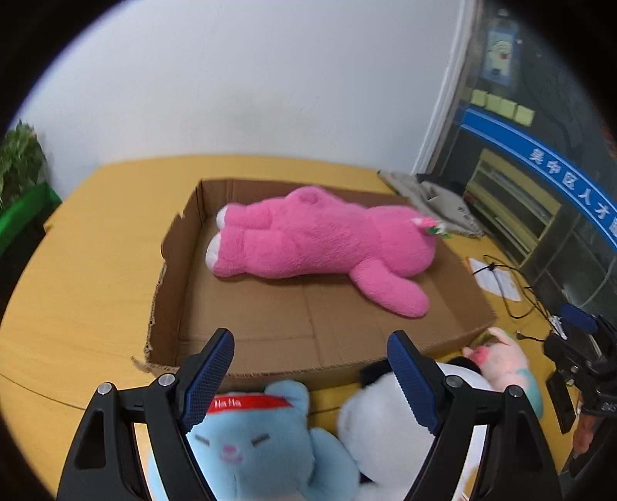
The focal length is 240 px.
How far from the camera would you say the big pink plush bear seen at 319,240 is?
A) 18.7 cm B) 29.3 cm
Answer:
B
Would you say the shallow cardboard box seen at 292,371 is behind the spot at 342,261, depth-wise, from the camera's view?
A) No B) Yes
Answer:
A
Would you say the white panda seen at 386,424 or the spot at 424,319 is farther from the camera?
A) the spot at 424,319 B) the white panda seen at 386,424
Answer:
A
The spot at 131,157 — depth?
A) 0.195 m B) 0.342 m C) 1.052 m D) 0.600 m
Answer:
D
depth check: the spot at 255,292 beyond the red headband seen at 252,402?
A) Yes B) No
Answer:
A
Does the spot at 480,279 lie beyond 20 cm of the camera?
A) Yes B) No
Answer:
A
